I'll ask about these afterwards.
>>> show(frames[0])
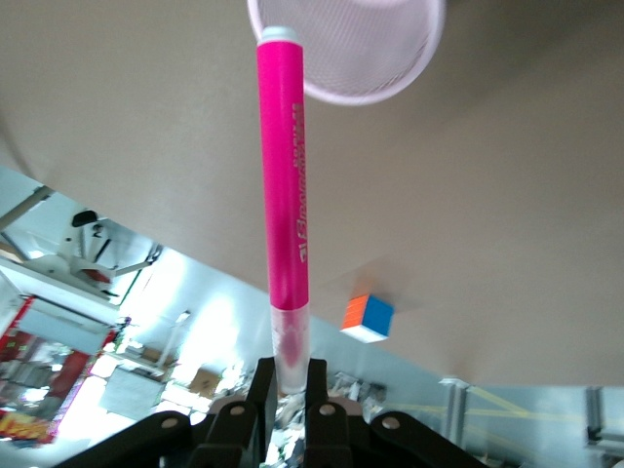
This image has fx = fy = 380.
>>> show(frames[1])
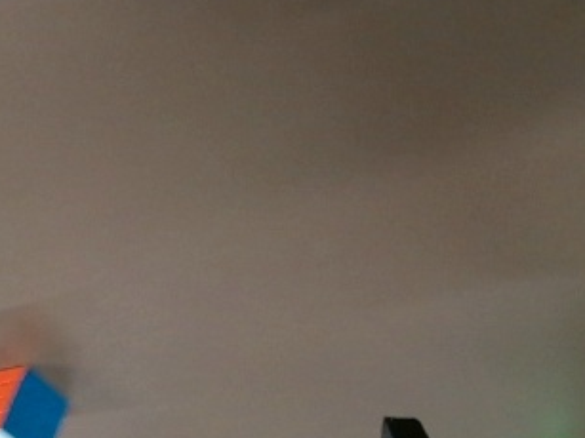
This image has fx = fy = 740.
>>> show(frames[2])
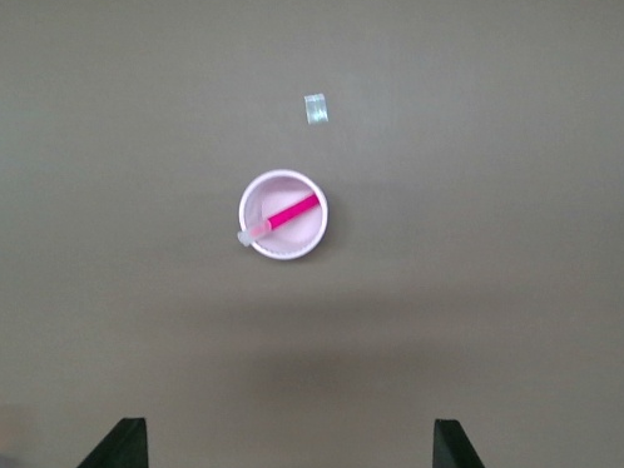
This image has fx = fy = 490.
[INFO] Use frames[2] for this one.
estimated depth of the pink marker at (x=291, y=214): 0.55m.
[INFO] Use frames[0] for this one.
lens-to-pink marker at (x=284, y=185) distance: 0.11m.
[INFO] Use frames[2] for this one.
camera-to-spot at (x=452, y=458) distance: 0.12m.
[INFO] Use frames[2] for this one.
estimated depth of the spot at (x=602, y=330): 0.58m.
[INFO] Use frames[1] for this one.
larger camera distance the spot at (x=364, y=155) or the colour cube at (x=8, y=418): The colour cube at (x=8, y=418).
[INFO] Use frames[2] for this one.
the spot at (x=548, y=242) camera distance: 0.57m.
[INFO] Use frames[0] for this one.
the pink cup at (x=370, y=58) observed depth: 0.21m.
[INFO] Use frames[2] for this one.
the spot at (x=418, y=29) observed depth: 0.56m.
